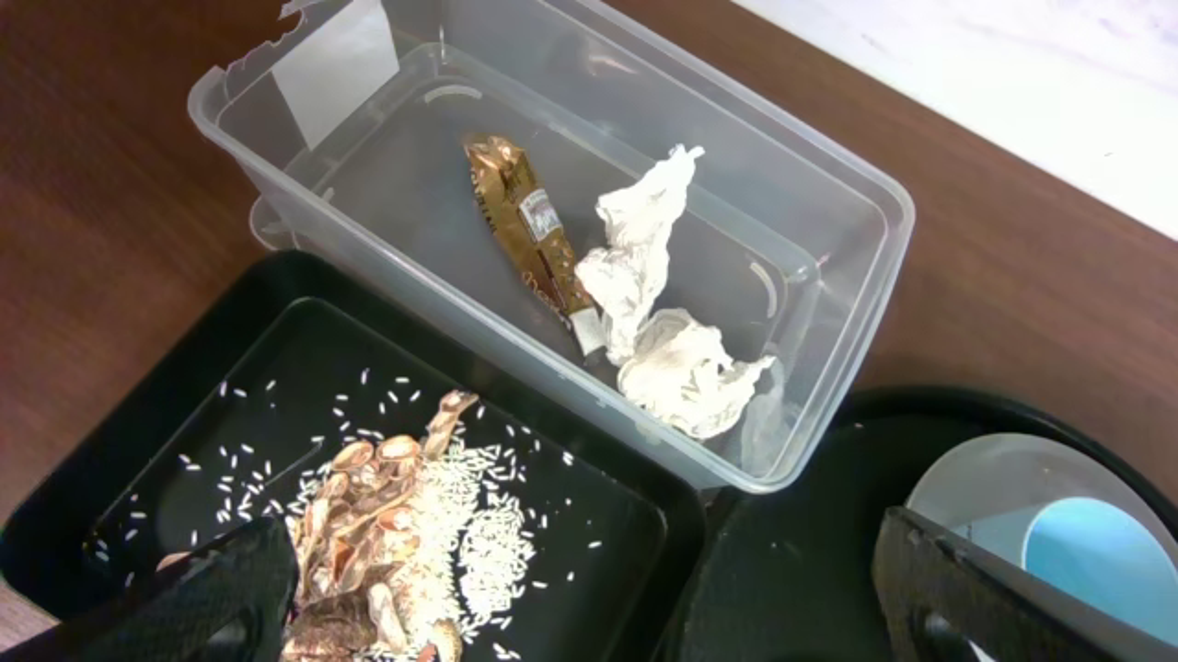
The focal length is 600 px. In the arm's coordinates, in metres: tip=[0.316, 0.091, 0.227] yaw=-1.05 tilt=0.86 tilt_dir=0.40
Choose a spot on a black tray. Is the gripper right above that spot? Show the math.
Black tray: at (617, 525)
Where the gripper would land: (521, 567)
Offset right in the picture ≈ 0.051 m
Offset up in the picture ≈ 0.023 m
Picture right, in the arm's axes = (cos(yaw), sin(yaw)) = (cos(-1.05), sin(-1.05)) = (0.498, -0.867)
Picture up, in the arm's axes = (-sin(yaw), cos(yaw)) = (0.867, 0.498)
Move = offset right · picture right + offset up · picture up = 0.051 · (0.498, -0.867) + 0.023 · (0.867, 0.498) = (0.045, -0.033) m
Goal = tip + move = (0.316, 0.091) + (0.045, -0.033) = (0.361, 0.058) m
Distance to move = √(0.045² + (-0.033)²) = 0.056 m
Lined up (within 0.02 m)? 0.056 ≥ 0.02, so no
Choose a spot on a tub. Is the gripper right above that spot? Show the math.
Tub: at (866, 203)
Where the gripper would land: (521, 567)
Offset right in the picture ≈ 0.173 m
Offset up in the picture ≈ 0.185 m
Picture right, in the arm's axes = (cos(yaw), sin(yaw)) = (cos(-1.05), sin(-1.05)) = (0.498, -0.867)
Picture up, in the arm's axes = (-sin(yaw), cos(yaw)) = (0.867, 0.498)
Move = offset right · picture right + offset up · picture up = 0.173 · (0.498, -0.867) + 0.185 · (0.867, 0.498) = (0.247, -0.058) m
Goal = tip + move = (0.316, 0.091) + (0.247, -0.058) = (0.563, 0.033) m
Distance to move = √(0.247² + (-0.058)²) = 0.254 m
Lined up (within 0.02 m)? 0.254 ≥ 0.02, so no
